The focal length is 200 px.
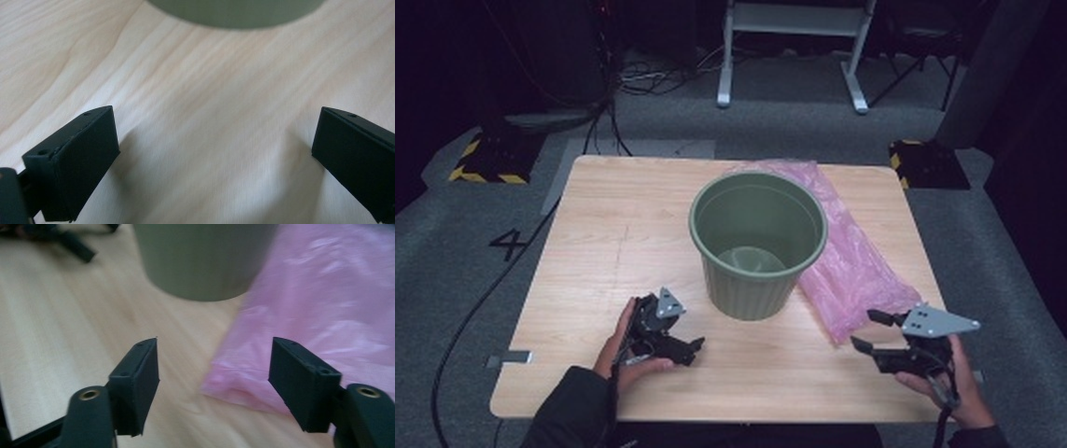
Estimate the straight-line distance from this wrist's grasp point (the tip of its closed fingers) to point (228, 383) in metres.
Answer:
0.081

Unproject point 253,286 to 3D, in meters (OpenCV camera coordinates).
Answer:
(0.072, -0.064, 0.261)

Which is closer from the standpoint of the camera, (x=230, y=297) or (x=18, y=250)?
(x=230, y=297)

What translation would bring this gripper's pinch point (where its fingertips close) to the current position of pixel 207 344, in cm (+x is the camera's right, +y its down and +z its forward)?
(0.2, 0.3, 9.8)

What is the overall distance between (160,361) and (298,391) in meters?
0.136

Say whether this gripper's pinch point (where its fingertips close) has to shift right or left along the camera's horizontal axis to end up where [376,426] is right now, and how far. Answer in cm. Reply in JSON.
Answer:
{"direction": "right", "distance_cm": 3.7}

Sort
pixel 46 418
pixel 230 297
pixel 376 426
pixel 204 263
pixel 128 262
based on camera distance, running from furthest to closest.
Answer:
pixel 128 262, pixel 230 297, pixel 204 263, pixel 46 418, pixel 376 426

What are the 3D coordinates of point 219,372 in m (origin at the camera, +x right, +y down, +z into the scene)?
(0.021, 0.034, 0.190)

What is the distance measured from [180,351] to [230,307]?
0.295 feet

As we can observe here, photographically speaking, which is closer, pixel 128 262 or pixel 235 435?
pixel 235 435

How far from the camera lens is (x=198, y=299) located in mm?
249

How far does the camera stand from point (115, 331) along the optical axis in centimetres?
21.2

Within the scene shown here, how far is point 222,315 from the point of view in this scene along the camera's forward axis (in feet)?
0.786

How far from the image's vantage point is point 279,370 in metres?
0.092

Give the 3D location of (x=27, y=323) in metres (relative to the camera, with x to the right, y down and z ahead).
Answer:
(-0.179, -0.013, 0.213)

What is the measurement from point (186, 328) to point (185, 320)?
0.036 feet

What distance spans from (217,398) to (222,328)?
81mm

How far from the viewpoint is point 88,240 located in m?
0.333

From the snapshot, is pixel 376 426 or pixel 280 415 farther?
pixel 280 415

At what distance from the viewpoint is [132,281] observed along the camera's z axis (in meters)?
0.268

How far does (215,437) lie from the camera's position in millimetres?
151

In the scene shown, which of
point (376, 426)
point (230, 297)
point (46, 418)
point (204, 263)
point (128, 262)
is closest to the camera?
point (376, 426)

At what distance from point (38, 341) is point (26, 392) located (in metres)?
0.056

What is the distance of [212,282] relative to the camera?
0.233 m

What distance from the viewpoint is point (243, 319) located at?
231 millimetres

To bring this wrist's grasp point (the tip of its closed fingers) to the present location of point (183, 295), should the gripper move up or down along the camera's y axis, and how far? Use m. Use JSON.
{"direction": "up", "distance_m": 0.056}
